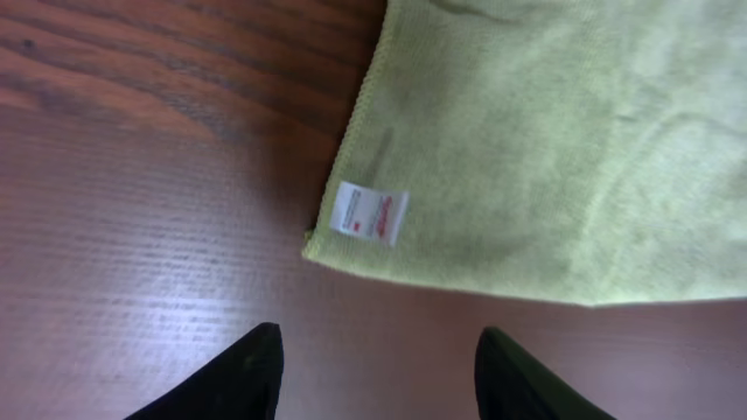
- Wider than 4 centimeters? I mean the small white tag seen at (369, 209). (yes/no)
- no
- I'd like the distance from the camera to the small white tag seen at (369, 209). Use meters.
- around 0.171 meters
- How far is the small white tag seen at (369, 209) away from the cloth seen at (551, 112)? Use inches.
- around 4.1 inches
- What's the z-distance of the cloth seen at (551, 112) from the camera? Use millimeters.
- around 186 millimeters
